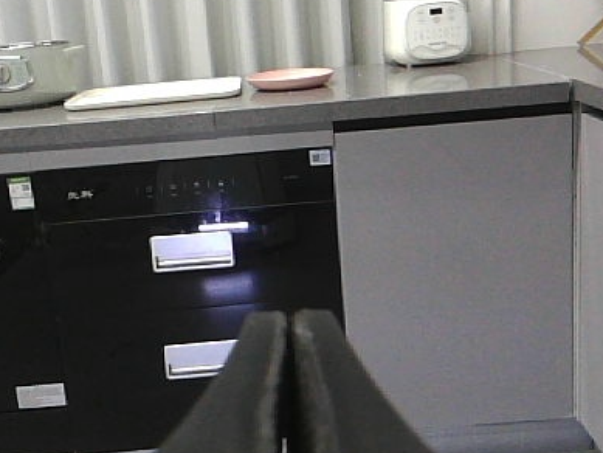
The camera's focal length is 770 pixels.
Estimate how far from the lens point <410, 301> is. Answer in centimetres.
158.8 centimetres
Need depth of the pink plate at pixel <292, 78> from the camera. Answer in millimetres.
1616 millimetres
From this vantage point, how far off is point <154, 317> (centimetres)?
158.8 centimetres
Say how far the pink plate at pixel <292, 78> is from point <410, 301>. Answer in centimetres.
52.7 centimetres
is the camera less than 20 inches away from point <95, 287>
nope
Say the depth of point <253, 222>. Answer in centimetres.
153.1 centimetres
